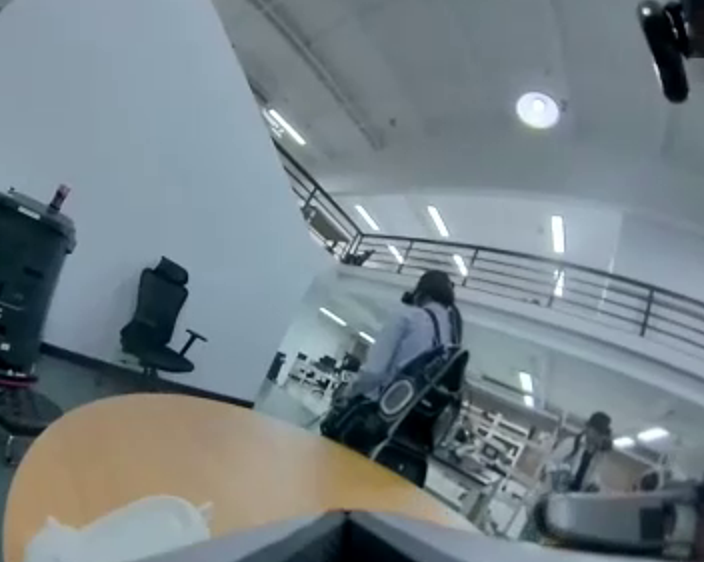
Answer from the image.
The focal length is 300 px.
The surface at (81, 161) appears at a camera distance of 152 cm.
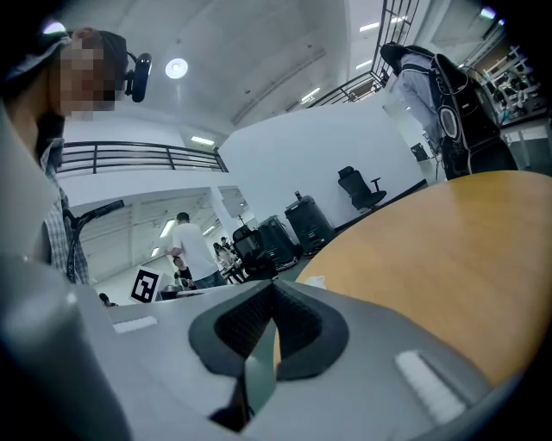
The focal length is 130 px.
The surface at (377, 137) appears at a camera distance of 179 cm.
